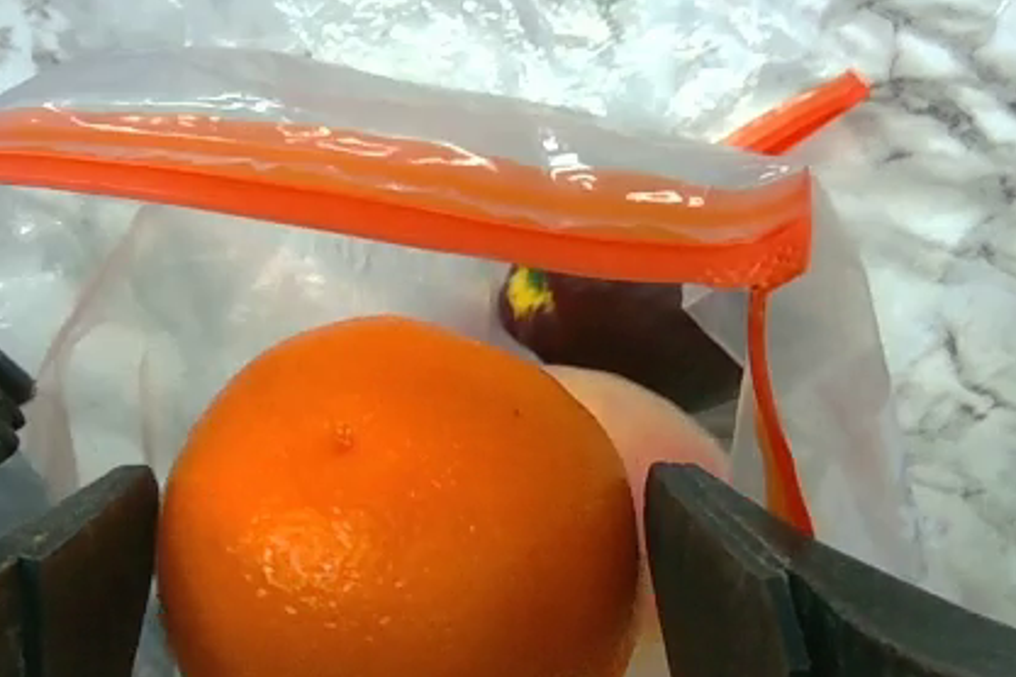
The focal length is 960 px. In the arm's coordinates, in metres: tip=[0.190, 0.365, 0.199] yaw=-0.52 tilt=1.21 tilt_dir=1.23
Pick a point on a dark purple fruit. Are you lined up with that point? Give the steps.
Dark purple fruit: at (600, 315)
Going straight down, the gripper lands at: (401, 482)
Gap right in the picture ≈ 0.004 m
Gap up in the picture ≈ 0.061 m
Picture right, in the arm's axes = (cos(yaw), sin(yaw)) = (cos(-0.52), sin(-0.52)) = (0.868, -0.497)
Picture up, in the arm's axes = (-sin(yaw), cos(yaw)) = (0.497, 0.868)
Move = gap right × picture right + gap up × picture up = 0.004 × (0.868, -0.497) + 0.061 × (0.497, 0.868) = (0.034, 0.051) m
Goal = tip + move = (0.190, 0.365) + (0.034, 0.051) = (0.224, 0.416) m
Length of the move = √(0.034² + 0.051²) = 0.061 m
Lined up (within 0.02 m)? 0.061 ≥ 0.02, so no
